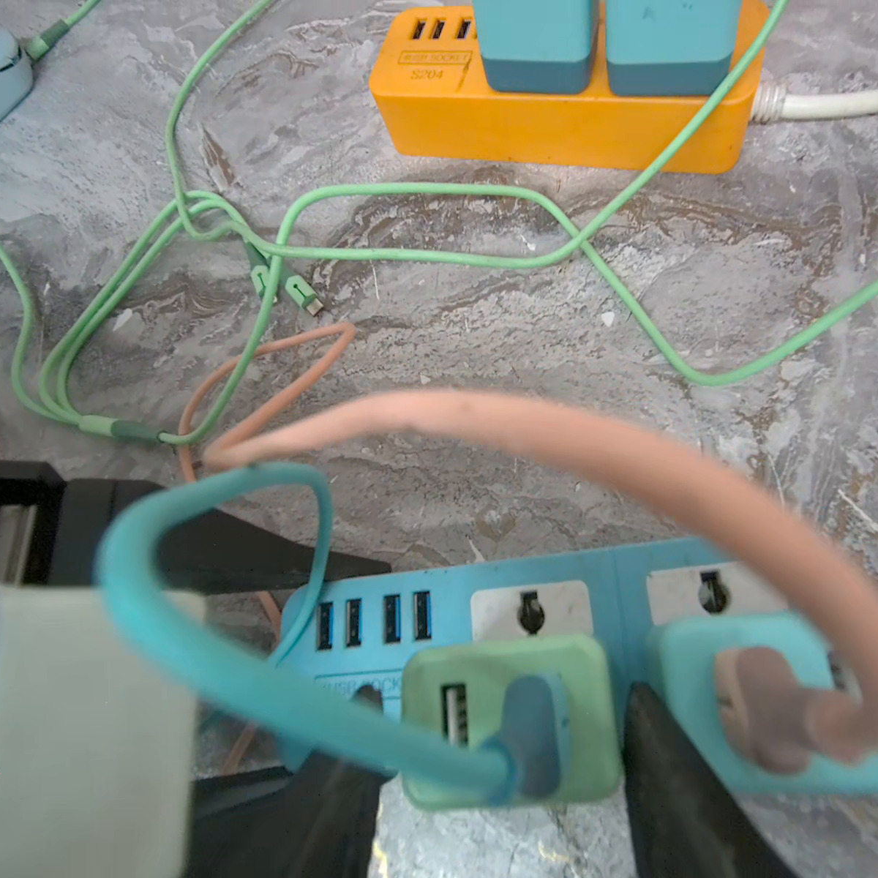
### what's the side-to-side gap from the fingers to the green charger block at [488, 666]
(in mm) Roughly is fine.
left 4

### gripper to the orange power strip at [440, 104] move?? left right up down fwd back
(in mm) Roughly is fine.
left 30, up 111, forward 182

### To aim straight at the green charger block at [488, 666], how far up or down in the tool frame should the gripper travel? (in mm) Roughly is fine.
up 10

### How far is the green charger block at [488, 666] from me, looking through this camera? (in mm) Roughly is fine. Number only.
92

